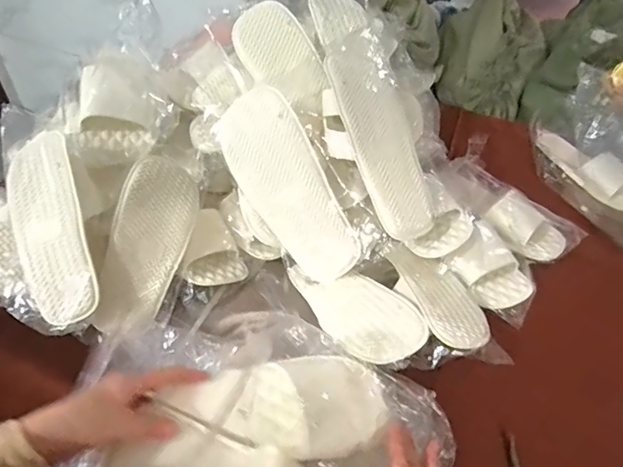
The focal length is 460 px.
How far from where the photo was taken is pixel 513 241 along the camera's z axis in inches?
27.71

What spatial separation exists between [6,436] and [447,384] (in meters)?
0.452

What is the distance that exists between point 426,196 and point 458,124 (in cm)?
41.5

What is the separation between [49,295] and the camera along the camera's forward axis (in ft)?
1.787

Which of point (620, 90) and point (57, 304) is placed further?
point (620, 90)

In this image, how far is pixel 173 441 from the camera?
43.4 centimetres

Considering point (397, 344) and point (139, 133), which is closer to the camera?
point (397, 344)

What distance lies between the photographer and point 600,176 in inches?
33.00

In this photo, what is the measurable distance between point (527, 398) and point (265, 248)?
15.78 inches

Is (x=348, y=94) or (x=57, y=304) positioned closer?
(x=57, y=304)

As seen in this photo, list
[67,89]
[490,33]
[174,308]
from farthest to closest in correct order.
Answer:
[490,33]
[67,89]
[174,308]

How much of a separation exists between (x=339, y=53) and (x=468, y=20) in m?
1.712

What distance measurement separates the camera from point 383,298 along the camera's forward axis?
1.914 feet

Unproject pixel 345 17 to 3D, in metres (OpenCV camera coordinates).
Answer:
(0.054, -0.340, 0.724)

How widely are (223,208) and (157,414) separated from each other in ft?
1.072

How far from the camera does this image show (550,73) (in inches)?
68.71

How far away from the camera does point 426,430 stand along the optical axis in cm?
50.7

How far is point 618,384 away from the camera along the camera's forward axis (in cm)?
58.3

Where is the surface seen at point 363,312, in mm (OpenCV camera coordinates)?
(65, 98, 567)

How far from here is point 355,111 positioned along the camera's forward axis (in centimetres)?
62.5

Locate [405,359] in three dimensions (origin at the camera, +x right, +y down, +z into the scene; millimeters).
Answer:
(106, 143, 519)

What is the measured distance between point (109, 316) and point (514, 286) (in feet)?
1.817

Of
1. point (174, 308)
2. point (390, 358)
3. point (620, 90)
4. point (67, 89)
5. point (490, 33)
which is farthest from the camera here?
point (490, 33)
